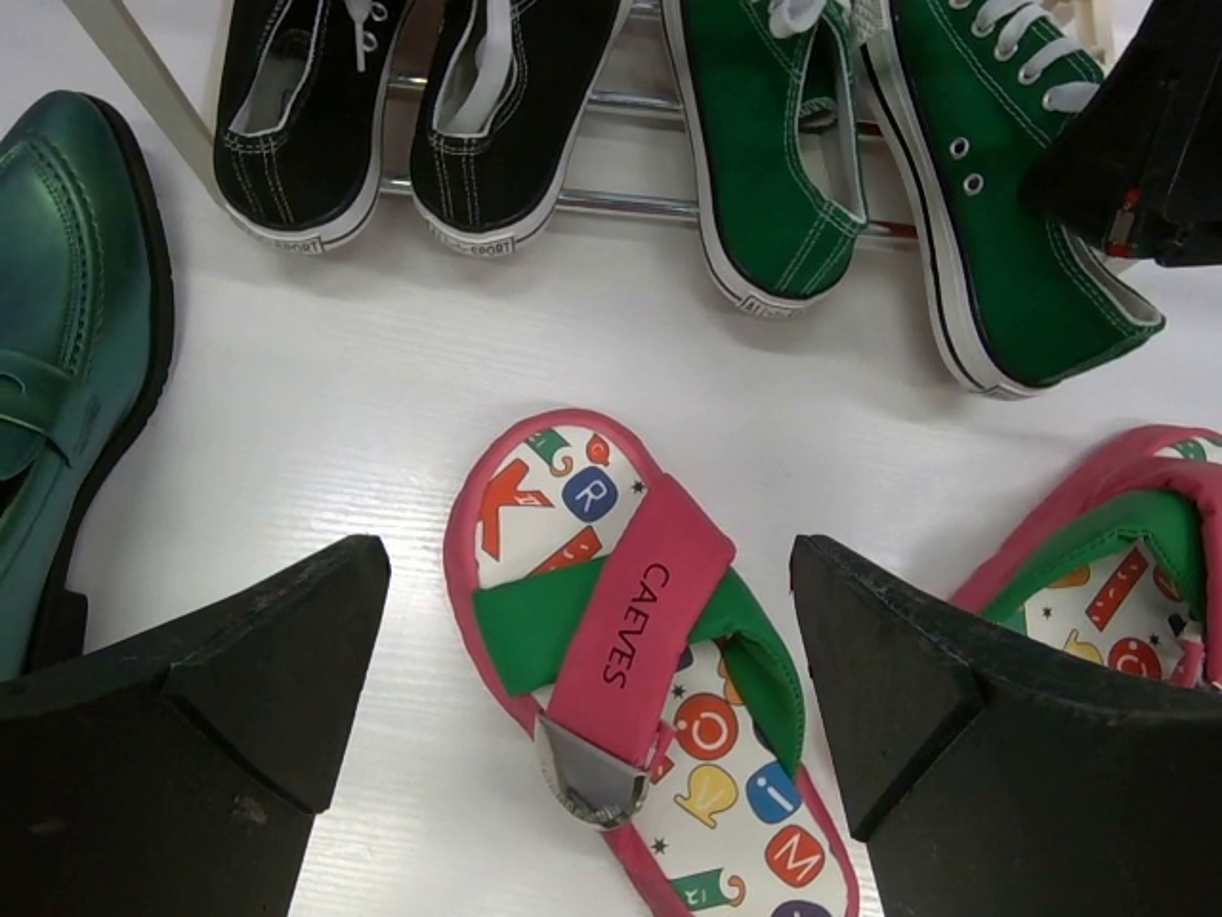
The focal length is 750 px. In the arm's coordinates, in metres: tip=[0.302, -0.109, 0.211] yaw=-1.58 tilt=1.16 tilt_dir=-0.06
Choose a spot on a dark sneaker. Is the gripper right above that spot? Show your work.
Dark sneaker: pixel (308, 62)
Where the gripper would land: (558, 610)
Error right in the picture ≈ -0.100 m
Error up in the picture ≈ 0.198 m
Picture right, in the arm's axes = (cos(yaw), sin(yaw)) = (cos(-1.58), sin(-1.58)) = (-0.009, -1.000)
Picture up, in the arm's axes = (-sin(yaw), cos(yaw)) = (1.000, -0.009)
Move = error right · picture right + error up · picture up = -0.100 · (-0.009, -1.000) + 0.198 · (1.000, -0.009) = (0.199, 0.098) m
New position = tip + move = (0.302, -0.109) + (0.199, 0.098) = (0.501, -0.011) m
Length of the move = √(0.199² + 0.098²) = 0.222 m
Lined up (within 0.02 m)? 0.222 ≥ 0.02, so no
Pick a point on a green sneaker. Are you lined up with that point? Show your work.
Green sneaker: pixel (760, 67)
Where the gripper would land: (558, 610)
Error right in the picture ≈ 0.083 m
Error up in the picture ≈ 0.232 m
Picture right, in the arm's axes = (cos(yaw), sin(yaw)) = (cos(-1.58), sin(-1.58)) = (-0.009, -1.000)
Picture up, in the arm's axes = (-sin(yaw), cos(yaw)) = (1.000, -0.009)
Move = error right · picture right + error up · picture up = 0.083 · (-0.009, -1.000) + 0.232 · (1.000, -0.009) = (0.231, -0.085) m
New position = tip + move = (0.302, -0.109) + (0.231, -0.085) = (0.533, -0.194) m
Length of the move = √(0.231² + (-0.085)²) = 0.246 m
Lined up (within 0.02 m)? 0.246 ≥ 0.02, so no
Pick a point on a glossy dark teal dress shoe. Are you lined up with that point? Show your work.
Glossy dark teal dress shoe: pixel (86, 291)
Where the gripper would land: (558, 610)
Error right in the picture ≈ -0.193 m
Error up in the picture ≈ 0.125 m
Picture right, in the arm's axes = (cos(yaw), sin(yaw)) = (cos(-1.58), sin(-1.58)) = (-0.009, -1.000)
Picture up, in the arm's axes = (-sin(yaw), cos(yaw)) = (1.000, -0.009)
Move = error right · picture right + error up · picture up = -0.193 · (-0.009, -1.000) + 0.125 · (1.000, -0.009) = (0.127, 0.192) m
New position = tip + move = (0.302, -0.109) + (0.127, 0.192) = (0.429, 0.083) m
Length of the move = √(0.127² + 0.192²) = 0.230 m
Lined up (within 0.02 m)? 0.230 ≥ 0.02, so no
